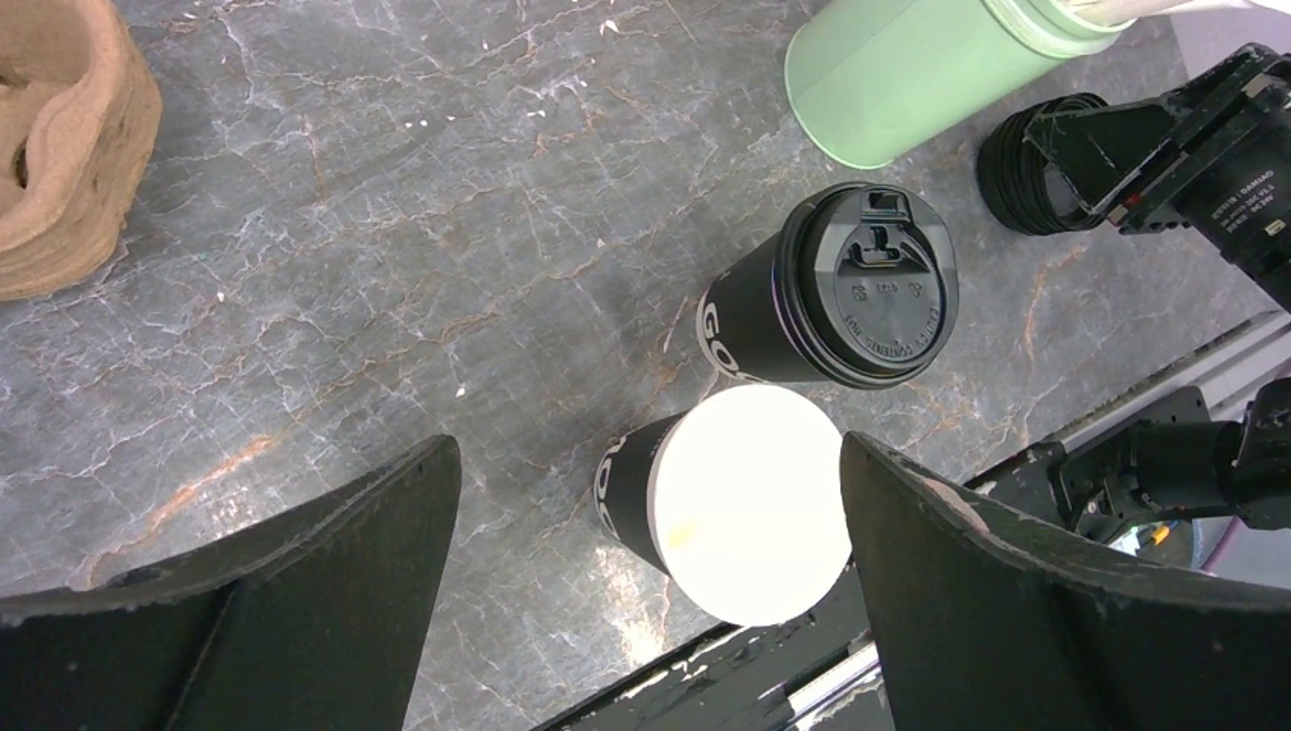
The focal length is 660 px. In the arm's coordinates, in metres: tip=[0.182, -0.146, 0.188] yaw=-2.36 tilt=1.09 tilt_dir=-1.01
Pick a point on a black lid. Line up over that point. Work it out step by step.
Black lid: at (876, 259)
Spot straight below the gripper: (501, 464)
Error right in the image ≈ 0.131 m
Error up in the image ≈ 0.083 m
Image right, in the arm's axes = (cos(yaw), sin(yaw)) = (cos(-2.36), sin(-2.36)) = (-0.710, -0.704)
Image up, in the arm's axes = (-sin(yaw), cos(yaw)) = (0.704, -0.710)
Move = error right × image right + error up × image up = 0.131 × (-0.710, -0.704) + 0.083 × (0.704, -0.710) = (-0.035, -0.151) m
Goal = tip + move = (0.182, -0.146) + (-0.035, -0.151) = (0.147, -0.297) m
Length of the move = √((-0.035)² + (-0.151)²) = 0.155 m
Lined up already (within 0.02 m)? 0.155 ≥ 0.02, so no
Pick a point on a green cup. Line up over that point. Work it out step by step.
Green cup: at (898, 64)
Spot straight below the gripper: (501, 464)
Error right in the image ≈ 0.184 m
Error up in the image ≈ 0.206 m
Image right, in the arm's axes = (cos(yaw), sin(yaw)) = (cos(-2.36), sin(-2.36)) = (-0.710, -0.704)
Image up, in the arm's axes = (-sin(yaw), cos(yaw)) = (0.704, -0.710)
Move = error right × image right + error up × image up = 0.184 × (-0.710, -0.704) + 0.206 × (0.704, -0.710) = (0.014, -0.276) m
Goal = tip + move = (0.182, -0.146) + (0.014, -0.276) = (0.196, -0.422) m
Length of the move = √(0.014² + (-0.276)²) = 0.276 m
Lined up already (within 0.02 m)? 0.276 ≥ 0.02, so no
